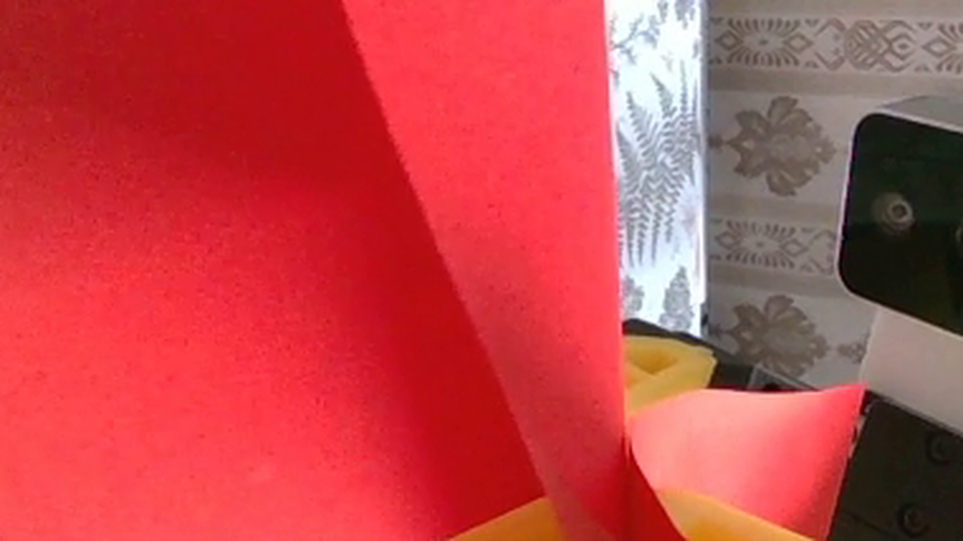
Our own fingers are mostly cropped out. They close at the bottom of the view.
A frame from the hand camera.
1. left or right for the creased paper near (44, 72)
I'd say left.
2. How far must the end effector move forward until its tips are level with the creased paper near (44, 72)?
1.4 in from the fingertips.
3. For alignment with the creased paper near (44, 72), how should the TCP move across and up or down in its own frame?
The gripper should go 2.6 in left and 1.3 in up.
